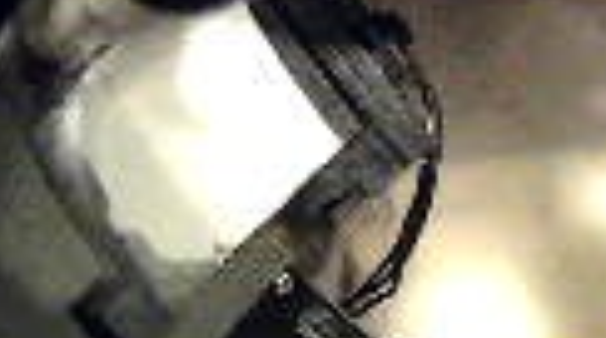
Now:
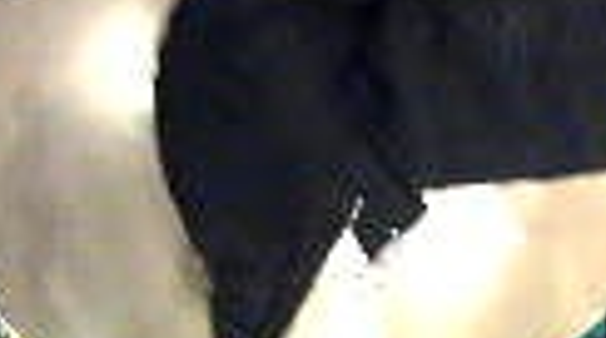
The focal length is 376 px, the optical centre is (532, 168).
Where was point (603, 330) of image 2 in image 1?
out of view
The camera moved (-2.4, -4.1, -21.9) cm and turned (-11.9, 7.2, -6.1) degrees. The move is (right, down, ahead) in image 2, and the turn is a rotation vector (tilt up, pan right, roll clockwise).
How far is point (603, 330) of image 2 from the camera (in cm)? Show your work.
In image 1: out of view, so can't triangulate
Estimated depth: about 58.4 cm
